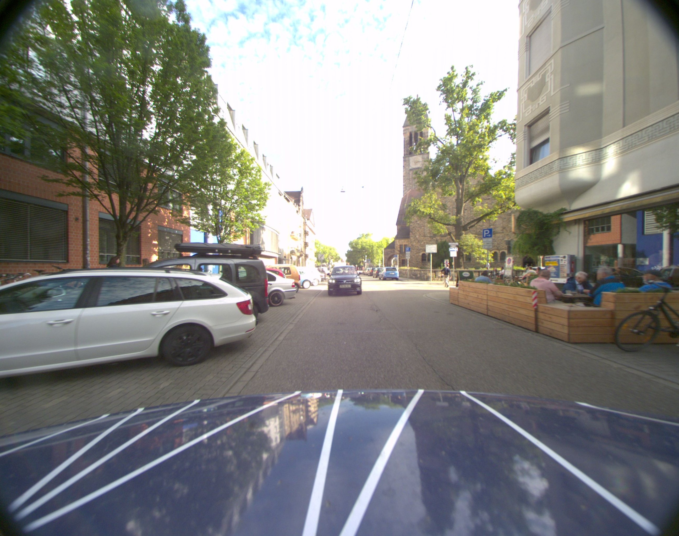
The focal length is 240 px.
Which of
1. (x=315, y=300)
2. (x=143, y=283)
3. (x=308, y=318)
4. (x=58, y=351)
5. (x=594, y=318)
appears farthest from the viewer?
(x=315, y=300)

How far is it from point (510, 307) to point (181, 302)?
695 cm

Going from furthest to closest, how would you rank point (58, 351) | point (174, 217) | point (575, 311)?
point (174, 217) > point (575, 311) > point (58, 351)

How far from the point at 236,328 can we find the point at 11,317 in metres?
2.65

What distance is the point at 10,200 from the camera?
27.5 feet

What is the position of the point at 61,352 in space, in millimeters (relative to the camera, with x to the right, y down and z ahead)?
(-3411, 1000, 2917)

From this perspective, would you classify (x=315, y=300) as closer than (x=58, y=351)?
No

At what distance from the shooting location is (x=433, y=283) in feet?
71.0

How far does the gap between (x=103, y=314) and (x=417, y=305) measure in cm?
917

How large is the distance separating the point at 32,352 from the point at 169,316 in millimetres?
1340

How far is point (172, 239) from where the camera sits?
54.2 feet

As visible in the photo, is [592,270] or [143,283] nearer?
[143,283]

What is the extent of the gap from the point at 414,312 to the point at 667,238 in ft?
38.9

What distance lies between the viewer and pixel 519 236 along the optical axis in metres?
9.56

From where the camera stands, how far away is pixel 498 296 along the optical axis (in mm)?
6292

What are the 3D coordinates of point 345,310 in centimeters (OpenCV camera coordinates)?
(18, 151, 912)

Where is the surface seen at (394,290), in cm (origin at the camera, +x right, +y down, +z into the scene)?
(349, 130, 1564)

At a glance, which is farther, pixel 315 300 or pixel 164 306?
pixel 315 300

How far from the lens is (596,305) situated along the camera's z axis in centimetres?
486

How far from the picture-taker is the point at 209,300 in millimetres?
3660

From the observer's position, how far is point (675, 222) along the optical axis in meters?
10.2

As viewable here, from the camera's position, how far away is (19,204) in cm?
865

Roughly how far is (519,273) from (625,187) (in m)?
18.4
